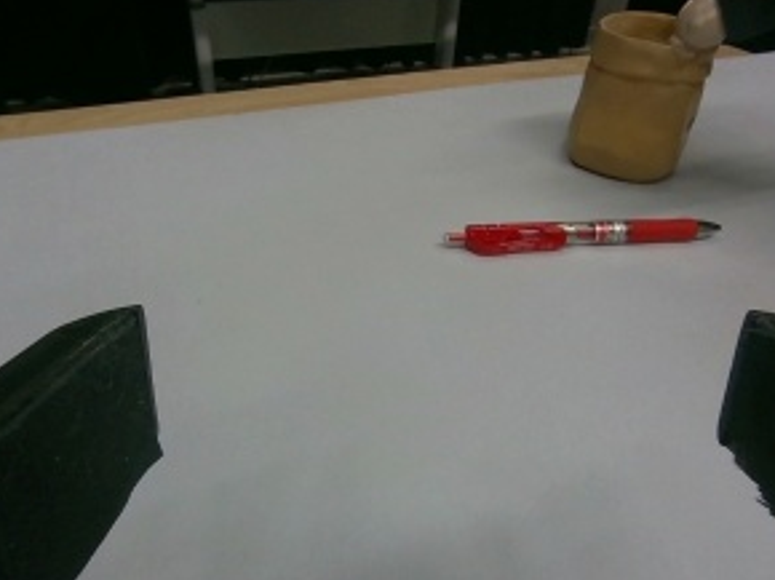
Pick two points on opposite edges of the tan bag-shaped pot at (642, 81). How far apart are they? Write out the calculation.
Real size ≈ 6.7 cm
Edges: (583, 79), (696, 111)
Apparent size = √((696 − 583)² + (111 − 79)²) = 117 px
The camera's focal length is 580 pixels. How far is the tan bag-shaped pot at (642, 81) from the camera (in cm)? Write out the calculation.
Distance = focal length × real size / apparent size = 580 × 6.7 / 117 = 33.2 cm
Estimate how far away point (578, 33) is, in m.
2.62
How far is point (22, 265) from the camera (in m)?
0.26
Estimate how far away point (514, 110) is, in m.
0.43
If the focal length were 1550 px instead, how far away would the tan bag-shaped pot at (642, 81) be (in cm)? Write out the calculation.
Distance = focal length × real size / apparent size = 1550 × 6.7 / 117 = 88.8 cm
